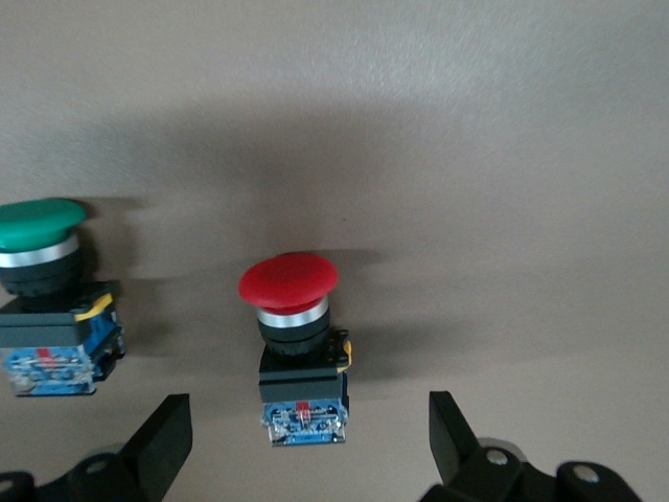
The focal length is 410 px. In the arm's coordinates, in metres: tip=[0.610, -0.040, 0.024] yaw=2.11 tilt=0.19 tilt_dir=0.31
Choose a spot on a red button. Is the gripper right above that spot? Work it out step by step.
Red button: pixel (296, 350)
Spot straight below the gripper: (311, 395)
Error right in the image ~ -0.006 m
Error up in the image ~ 0.020 m
Image right, in the arm's axes = (cos(yaw), sin(yaw)) = (cos(2.11), sin(2.11)) = (-0.513, 0.858)
Image up, in the arm's axes = (-sin(yaw), cos(yaw)) = (-0.858, -0.513)
Move = error right * image right + error up * image up = -0.006 * (-0.513, 0.858) + 0.020 * (-0.858, -0.513) = (-0.014, -0.015) m
New position = tip + move = (0.610, -0.040) + (-0.014, -0.015) = (0.596, -0.055) m
Distance to move = sqrt((-0.014)**2 + (-0.015)**2) = 0.021 m
Lined up (within 0.02 m)? 0.021 >= 0.02, so no
